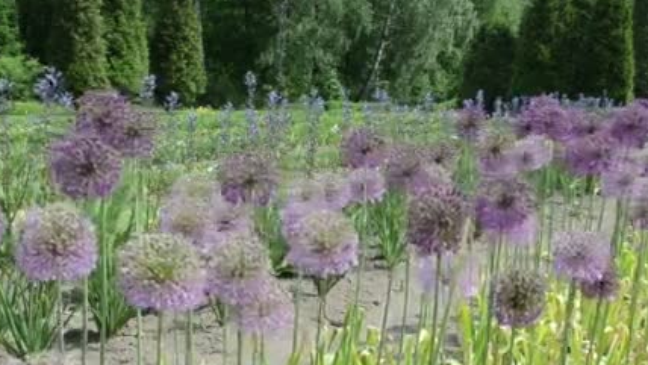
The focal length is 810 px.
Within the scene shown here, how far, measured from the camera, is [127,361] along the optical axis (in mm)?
4394

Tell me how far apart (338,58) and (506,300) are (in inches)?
1209

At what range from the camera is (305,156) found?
1063cm

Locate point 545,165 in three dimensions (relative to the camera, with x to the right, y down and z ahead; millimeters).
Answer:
(1106, -83, 4062)

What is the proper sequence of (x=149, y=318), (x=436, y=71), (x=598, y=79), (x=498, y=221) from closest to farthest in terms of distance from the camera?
(x=498, y=221), (x=149, y=318), (x=598, y=79), (x=436, y=71)

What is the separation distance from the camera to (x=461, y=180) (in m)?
7.17

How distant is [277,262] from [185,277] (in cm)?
382

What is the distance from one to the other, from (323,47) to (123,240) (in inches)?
1031

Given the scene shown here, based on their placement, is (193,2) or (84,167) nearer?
(84,167)

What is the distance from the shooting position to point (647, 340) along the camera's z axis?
12.9ft

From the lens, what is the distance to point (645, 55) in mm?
31016

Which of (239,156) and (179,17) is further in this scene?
(179,17)

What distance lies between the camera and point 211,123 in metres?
15.4

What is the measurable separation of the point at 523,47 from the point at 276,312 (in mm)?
24455

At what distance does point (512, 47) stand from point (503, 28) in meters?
0.94

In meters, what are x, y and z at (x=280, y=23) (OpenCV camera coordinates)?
(-1.54, -5.67, 29.12)

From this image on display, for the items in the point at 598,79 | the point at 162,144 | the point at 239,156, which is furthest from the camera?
the point at 598,79

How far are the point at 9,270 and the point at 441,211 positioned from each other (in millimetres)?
3019

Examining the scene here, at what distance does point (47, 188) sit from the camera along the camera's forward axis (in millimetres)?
6453

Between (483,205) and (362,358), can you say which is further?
(362,358)

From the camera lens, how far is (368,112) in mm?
10479

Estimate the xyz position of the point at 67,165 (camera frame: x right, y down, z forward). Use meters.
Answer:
(-0.70, -0.05, 2.22)

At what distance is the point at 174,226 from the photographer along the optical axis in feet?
8.38
